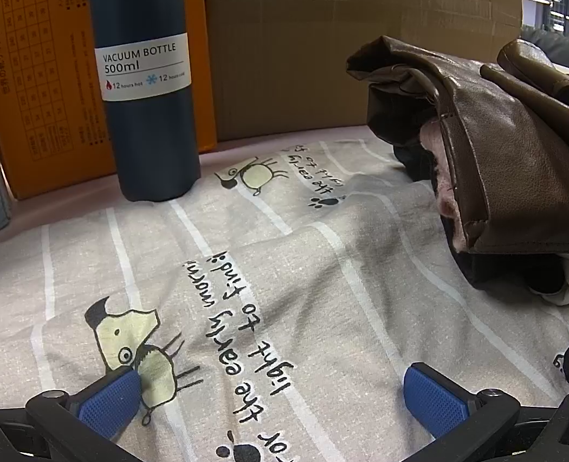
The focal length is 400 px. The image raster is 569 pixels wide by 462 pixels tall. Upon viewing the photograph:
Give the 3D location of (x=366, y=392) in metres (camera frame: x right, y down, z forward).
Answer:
(0.029, 0.057, 0.134)

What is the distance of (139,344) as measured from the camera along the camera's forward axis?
0.142m

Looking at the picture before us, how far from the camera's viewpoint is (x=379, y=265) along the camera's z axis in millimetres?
183

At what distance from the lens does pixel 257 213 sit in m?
0.248

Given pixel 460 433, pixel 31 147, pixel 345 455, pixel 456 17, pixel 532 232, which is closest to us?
pixel 460 433

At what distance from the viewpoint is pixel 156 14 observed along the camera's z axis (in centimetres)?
21.6

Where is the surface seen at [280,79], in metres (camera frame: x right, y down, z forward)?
(-0.003, -0.143, 0.362)

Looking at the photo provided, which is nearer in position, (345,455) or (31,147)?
(345,455)

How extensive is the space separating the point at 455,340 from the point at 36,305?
8.04 inches

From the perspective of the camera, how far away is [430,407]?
0.111 m

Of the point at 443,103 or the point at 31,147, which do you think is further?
the point at 31,147

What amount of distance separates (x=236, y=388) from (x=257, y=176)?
0.573 ft

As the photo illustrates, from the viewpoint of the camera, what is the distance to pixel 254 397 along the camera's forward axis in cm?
13.2

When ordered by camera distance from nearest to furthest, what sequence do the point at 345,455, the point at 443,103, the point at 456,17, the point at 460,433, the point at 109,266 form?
the point at 460,433 < the point at 345,455 < the point at 443,103 < the point at 109,266 < the point at 456,17

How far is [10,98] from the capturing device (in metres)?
0.258

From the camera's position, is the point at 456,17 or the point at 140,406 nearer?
the point at 140,406

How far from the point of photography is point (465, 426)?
76mm

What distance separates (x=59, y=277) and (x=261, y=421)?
0.147m

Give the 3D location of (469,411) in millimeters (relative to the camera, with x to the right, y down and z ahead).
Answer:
(49, 46, 90)

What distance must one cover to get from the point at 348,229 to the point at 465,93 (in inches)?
3.34

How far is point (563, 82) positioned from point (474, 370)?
151 mm

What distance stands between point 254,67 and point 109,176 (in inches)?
6.32

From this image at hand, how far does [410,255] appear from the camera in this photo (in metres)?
0.196
